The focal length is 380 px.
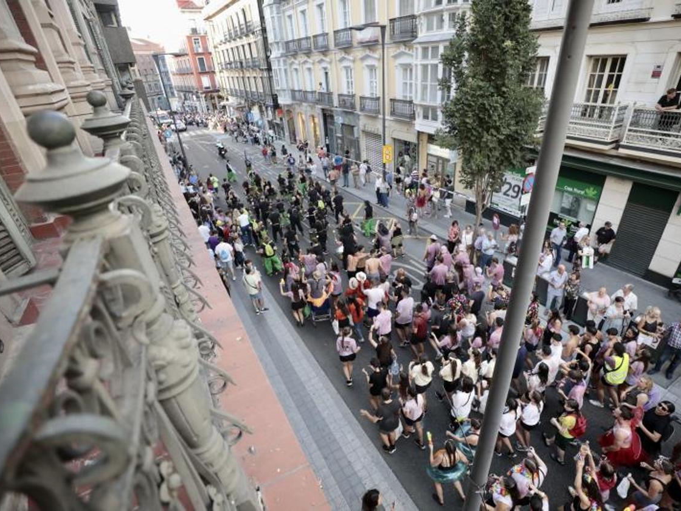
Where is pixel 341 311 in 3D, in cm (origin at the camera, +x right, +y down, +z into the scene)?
(3, 128, 876)

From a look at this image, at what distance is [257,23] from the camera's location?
38843 millimetres

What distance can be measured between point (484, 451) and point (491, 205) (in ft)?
47.1

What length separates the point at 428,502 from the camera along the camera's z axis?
19.8 ft

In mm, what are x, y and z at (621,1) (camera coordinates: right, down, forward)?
(8161, -7379, 10883)

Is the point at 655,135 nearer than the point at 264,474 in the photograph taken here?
No

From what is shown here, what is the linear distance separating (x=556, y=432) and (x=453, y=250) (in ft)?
21.9

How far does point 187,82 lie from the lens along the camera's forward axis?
253ft

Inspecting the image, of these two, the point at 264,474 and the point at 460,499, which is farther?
the point at 460,499

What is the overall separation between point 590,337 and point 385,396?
444 centimetres

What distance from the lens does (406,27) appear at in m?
18.7

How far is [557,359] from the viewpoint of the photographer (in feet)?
22.8

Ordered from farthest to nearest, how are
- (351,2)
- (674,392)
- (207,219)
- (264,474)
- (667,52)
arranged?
(351,2)
(207,219)
(667,52)
(674,392)
(264,474)

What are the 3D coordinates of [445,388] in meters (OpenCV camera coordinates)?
(1.99, 2.50, 7.12)

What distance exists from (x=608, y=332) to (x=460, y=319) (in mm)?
2706

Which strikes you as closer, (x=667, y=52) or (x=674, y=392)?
(x=674, y=392)

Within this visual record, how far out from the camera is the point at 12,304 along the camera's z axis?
4.21 metres

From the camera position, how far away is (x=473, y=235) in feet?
41.5

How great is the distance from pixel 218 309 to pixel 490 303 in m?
7.37

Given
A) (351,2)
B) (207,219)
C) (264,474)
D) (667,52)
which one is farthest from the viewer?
(351,2)

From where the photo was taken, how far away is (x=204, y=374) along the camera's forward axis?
132 inches

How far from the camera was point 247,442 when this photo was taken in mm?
3547

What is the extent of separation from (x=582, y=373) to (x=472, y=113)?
22.7 feet
